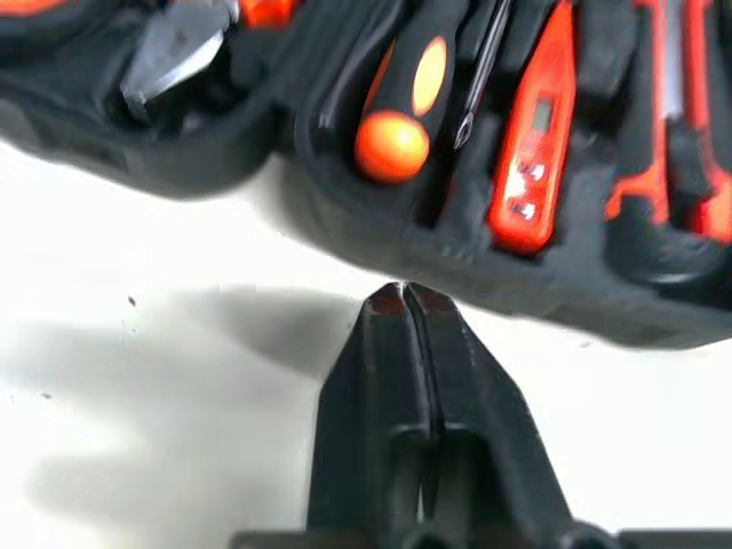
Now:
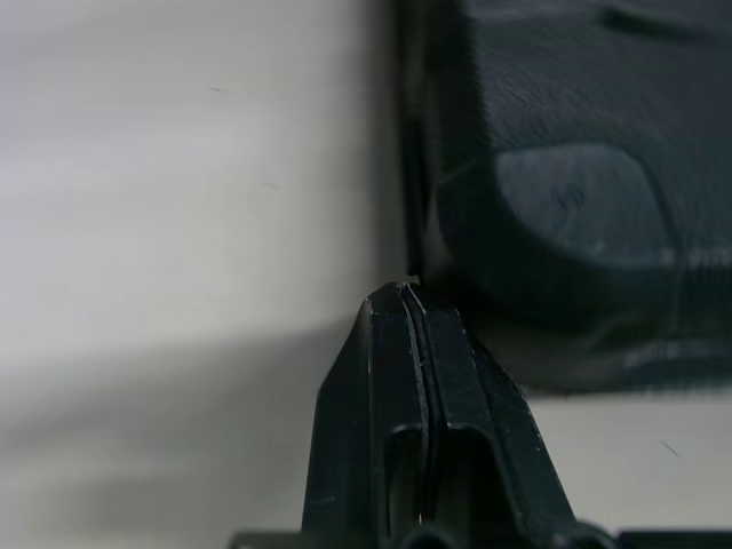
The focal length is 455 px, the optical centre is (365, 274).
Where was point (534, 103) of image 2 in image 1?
out of view
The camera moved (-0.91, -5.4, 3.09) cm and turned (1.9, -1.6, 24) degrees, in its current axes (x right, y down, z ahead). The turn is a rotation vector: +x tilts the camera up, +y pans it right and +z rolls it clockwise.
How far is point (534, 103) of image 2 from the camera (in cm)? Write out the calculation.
Same point in image 1: out of view, so can't triangulate
Depth by eye ~ 7.9 cm
